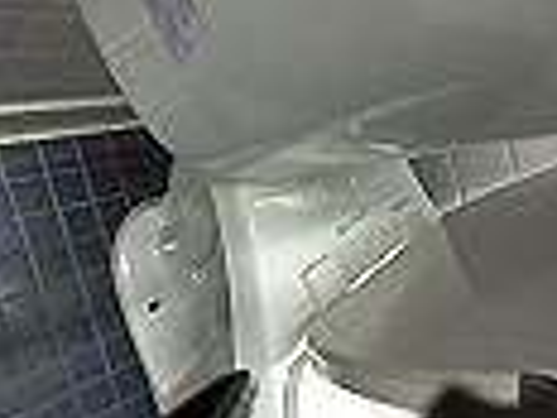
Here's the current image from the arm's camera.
From the viewpoint of this photo, the surface at (439, 194) is 588 millimeters away.
The distance separating the floor @ (7, 285) and the surface at (530, 170) is roughly 712 millimeters.
Measured from the camera, the floor @ (7, 285) is 613 millimeters away.
From where the picture was taken, the surface at (333, 204) is about 412 millimeters away.
In the comparison between the surface at (26, 242) and the surface at (530, 170), the closer to the camera is the surface at (530, 170).
As for the surface at (381, 233) and the surface at (7, 189), the farther away is the surface at (7, 189).
